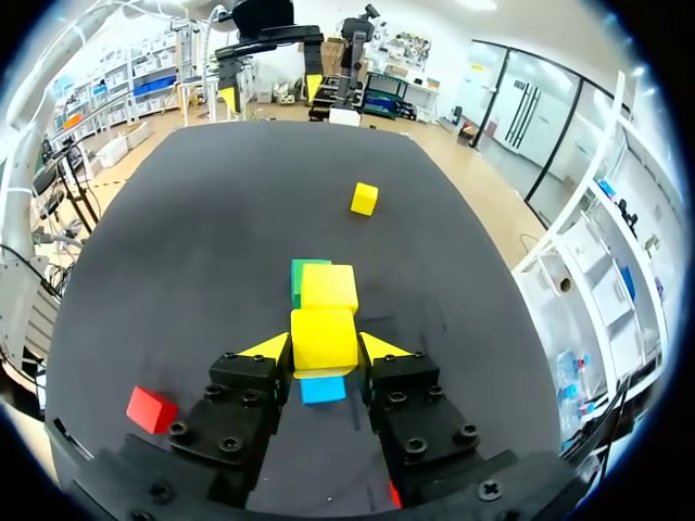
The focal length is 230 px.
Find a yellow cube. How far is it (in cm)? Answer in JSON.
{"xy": [365, 195], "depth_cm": 29.7}
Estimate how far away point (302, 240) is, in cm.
26.7
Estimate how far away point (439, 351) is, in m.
0.200
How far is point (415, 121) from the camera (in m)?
3.627
